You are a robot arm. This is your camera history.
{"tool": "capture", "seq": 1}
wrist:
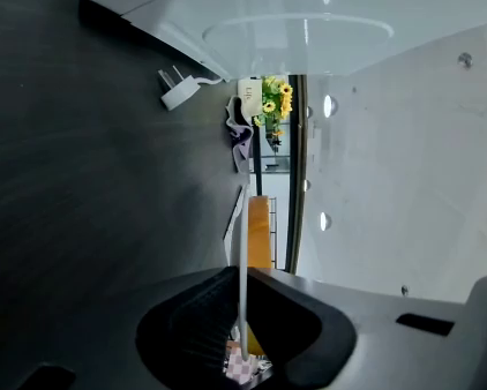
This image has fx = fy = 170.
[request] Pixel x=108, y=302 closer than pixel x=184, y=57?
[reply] yes
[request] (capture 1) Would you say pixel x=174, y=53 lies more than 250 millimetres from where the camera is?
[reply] no
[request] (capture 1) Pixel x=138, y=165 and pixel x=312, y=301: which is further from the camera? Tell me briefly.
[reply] For pixel x=138, y=165 versus pixel x=312, y=301, the deeper object is pixel x=138, y=165.
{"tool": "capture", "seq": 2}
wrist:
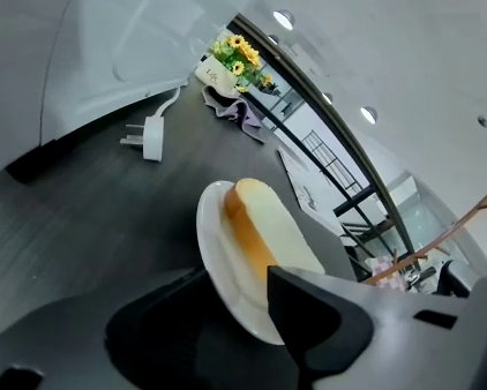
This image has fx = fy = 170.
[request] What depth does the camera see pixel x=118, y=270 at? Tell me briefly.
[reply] Pixel x=118, y=270 appears at a camera distance of 80 millimetres.
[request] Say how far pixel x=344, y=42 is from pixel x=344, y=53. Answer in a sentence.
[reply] A straight line from pixel x=344, y=42 to pixel x=344, y=53 would be 330 millimetres long.
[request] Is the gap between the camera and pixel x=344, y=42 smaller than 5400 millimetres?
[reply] yes
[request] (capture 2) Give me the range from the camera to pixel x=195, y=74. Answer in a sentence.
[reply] The distance between the camera and pixel x=195, y=74 comes out to 436 millimetres.
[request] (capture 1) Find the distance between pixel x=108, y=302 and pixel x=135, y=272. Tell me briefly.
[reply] Going straight from pixel x=108, y=302 to pixel x=135, y=272 covers 35 millimetres.
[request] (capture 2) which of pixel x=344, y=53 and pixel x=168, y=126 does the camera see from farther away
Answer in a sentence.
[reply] Ranking pixel x=344, y=53 and pixel x=168, y=126 by depth, the farther comes out as pixel x=344, y=53.
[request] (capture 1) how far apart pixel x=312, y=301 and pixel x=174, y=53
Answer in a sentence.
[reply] Taking depth into account, pixel x=312, y=301 and pixel x=174, y=53 are 242 millimetres apart.
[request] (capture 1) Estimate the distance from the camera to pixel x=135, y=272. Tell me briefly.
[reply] The range from the camera to pixel x=135, y=272 is 121 millimetres.
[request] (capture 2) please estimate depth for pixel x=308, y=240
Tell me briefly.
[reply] Pixel x=308, y=240 has a depth from the camera of 284 millimetres.
